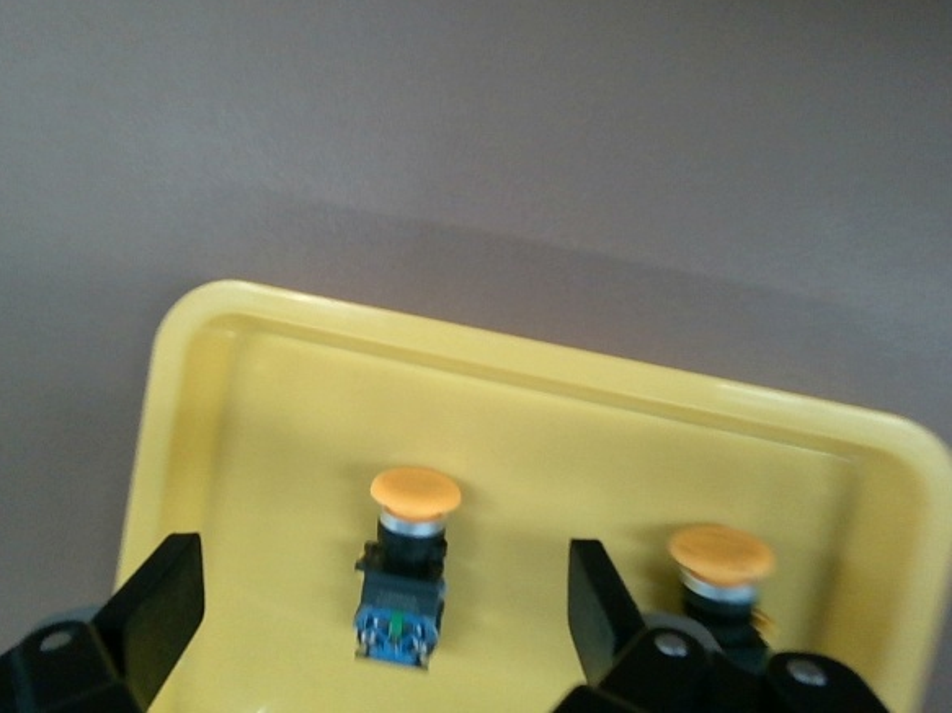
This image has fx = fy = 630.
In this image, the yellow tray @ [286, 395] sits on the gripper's left.
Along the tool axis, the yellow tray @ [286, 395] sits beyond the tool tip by 13.6 cm.
